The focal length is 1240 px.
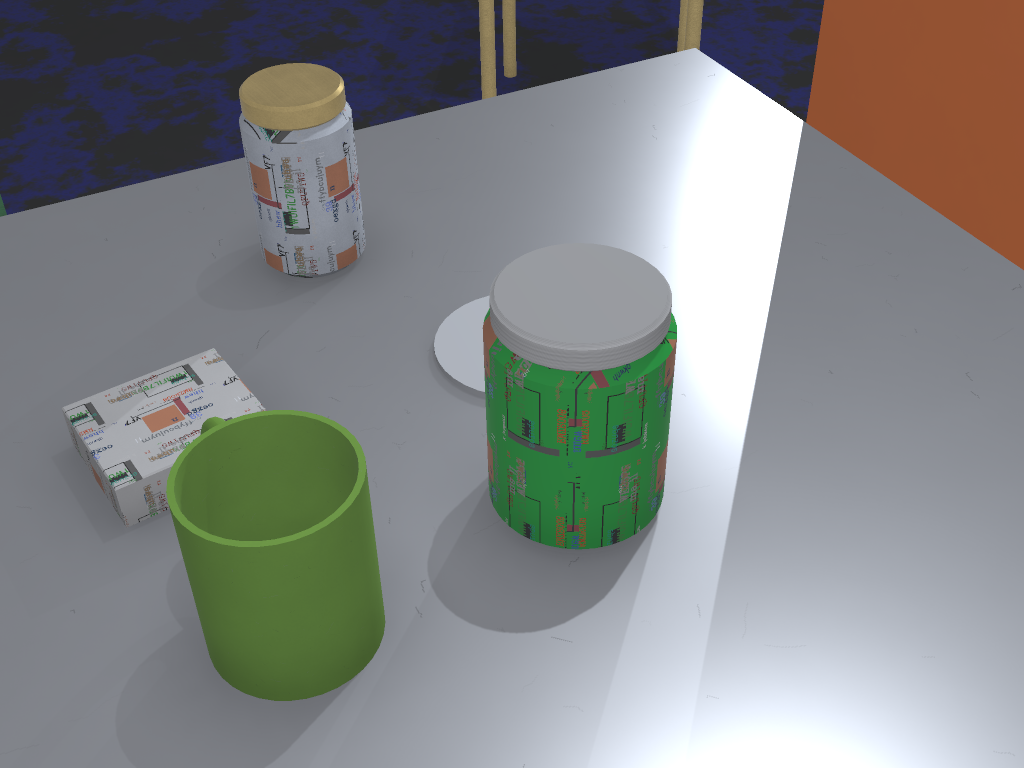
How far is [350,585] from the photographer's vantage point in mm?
505

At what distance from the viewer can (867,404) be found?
2.202ft

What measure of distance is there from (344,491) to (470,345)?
189 mm

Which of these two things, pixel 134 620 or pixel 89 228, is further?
pixel 89 228

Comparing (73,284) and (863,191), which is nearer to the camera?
(73,284)

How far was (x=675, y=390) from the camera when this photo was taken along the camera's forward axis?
0.683 meters

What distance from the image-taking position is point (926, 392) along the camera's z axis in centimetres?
67.8

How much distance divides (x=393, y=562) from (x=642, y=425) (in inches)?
5.44

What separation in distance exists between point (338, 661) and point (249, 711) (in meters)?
0.043

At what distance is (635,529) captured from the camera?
589 mm

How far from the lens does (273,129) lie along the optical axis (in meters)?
0.706

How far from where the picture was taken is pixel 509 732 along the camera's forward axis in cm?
51.4

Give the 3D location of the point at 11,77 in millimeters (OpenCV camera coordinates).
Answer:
(-1131, -692, 2795)

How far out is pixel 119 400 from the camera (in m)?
0.642

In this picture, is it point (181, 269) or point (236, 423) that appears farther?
point (181, 269)

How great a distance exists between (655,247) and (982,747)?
386mm

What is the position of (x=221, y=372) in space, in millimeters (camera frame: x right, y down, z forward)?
(-155, -6, 658)
